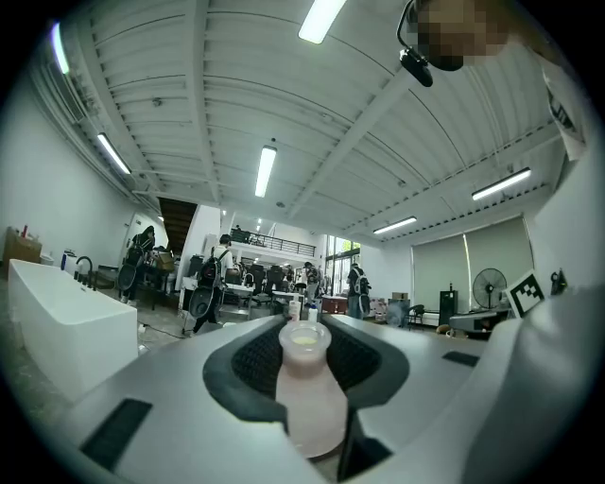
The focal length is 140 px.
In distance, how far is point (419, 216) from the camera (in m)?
3.157

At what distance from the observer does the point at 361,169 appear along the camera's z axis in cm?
215.2

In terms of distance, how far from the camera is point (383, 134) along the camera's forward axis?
4.809ft

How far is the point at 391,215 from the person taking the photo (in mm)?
3272

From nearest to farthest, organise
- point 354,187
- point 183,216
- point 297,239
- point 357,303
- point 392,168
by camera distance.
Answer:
point 392,168, point 354,187, point 357,303, point 183,216, point 297,239

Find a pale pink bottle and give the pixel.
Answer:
(307,388)

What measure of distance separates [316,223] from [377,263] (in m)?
3.213

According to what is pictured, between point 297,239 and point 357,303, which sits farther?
point 297,239

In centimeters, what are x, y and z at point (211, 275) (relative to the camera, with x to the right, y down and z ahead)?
(-129.9, 45.9, 182.1)

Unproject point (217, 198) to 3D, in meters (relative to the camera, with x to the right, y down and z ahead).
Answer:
(-2.127, -1.135, 3.223)

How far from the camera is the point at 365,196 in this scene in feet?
9.305

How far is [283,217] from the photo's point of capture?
13.243 ft

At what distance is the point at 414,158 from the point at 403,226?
2.706 meters

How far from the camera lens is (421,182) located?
6.803ft

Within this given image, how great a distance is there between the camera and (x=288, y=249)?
685.4 cm

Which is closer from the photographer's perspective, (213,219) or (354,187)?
(354,187)

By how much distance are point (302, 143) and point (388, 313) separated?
5.242m

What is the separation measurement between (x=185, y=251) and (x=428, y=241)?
6949mm
